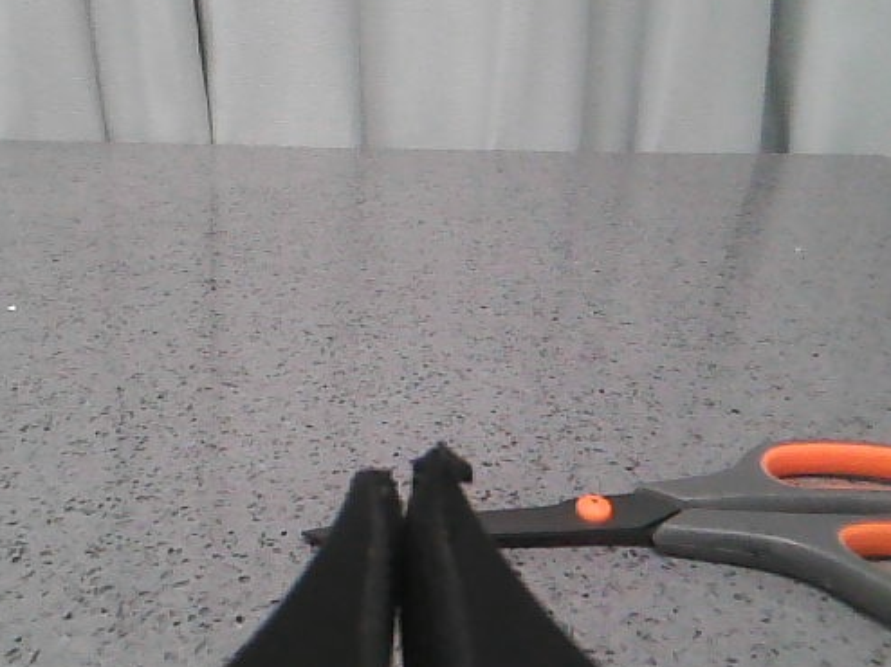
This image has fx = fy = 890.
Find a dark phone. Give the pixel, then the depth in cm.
No dark phone visible.
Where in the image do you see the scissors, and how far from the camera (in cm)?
(x=765, y=518), 24.8 cm
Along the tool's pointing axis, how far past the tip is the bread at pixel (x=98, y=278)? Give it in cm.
Not in the image.
